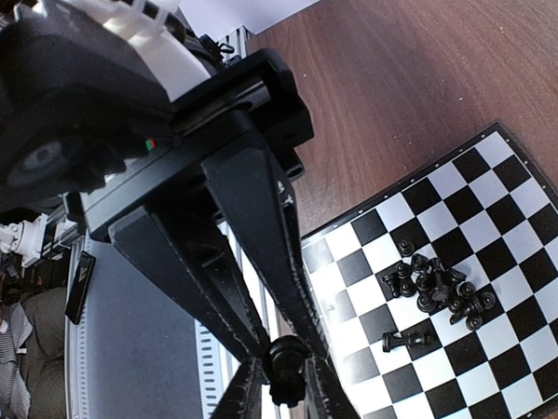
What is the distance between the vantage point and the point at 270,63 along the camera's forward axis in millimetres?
99

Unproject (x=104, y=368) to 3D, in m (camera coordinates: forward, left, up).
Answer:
(0.473, 0.320, -0.294)

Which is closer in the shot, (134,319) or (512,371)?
(512,371)

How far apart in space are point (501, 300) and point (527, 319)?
0.106ft

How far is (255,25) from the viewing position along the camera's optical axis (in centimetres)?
63.5

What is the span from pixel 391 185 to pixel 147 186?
279mm

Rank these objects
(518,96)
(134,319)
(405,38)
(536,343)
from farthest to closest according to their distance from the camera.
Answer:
1. (134,319)
2. (405,38)
3. (518,96)
4. (536,343)

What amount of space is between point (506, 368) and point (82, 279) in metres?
0.735

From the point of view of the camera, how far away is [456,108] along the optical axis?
324 mm

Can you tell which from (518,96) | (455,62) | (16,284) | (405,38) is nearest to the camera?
(518,96)

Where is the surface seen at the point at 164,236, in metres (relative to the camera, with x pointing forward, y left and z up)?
(0.096, 0.036, -0.009)

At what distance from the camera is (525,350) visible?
0.197m

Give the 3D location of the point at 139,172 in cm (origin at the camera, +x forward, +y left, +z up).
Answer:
(9.7, 4.6, 1.2)

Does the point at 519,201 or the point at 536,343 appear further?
the point at 519,201

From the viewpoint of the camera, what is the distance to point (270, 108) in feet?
0.369

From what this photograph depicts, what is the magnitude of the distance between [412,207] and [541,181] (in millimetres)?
142

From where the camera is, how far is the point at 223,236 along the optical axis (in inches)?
5.60

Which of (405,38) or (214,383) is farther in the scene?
(405,38)

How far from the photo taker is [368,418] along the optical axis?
9.69 inches

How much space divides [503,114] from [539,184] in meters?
0.101

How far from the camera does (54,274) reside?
2124 mm

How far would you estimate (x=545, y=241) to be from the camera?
0.218 m
